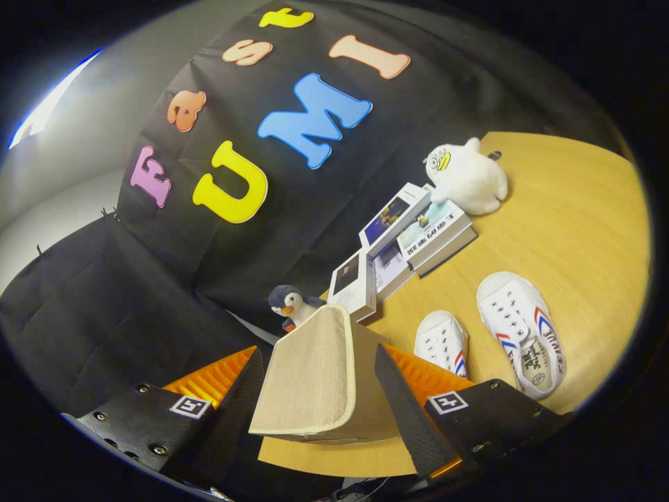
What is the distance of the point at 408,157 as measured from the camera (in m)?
0.758

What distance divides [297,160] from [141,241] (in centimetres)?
105.2

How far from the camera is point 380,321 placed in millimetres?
515

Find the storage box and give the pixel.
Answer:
[315,376]

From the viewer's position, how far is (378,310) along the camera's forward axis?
552 mm

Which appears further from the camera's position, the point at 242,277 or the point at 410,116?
the point at 242,277

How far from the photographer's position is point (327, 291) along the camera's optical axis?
0.992 m

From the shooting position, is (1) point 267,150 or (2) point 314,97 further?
(1) point 267,150

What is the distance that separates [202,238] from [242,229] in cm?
24.0

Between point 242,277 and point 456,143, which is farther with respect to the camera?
point 242,277

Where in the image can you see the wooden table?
(562, 209)

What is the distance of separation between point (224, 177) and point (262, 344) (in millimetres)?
988

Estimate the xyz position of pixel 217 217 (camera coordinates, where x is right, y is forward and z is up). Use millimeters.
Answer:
(-523, 922, 176)

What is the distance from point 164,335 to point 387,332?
0.964 meters

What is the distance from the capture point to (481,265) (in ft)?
1.218

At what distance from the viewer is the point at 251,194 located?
0.867m

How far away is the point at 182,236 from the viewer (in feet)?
3.180

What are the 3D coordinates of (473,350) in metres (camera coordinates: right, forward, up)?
(0.216, 0.270, -0.169)

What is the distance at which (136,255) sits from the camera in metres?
0.909
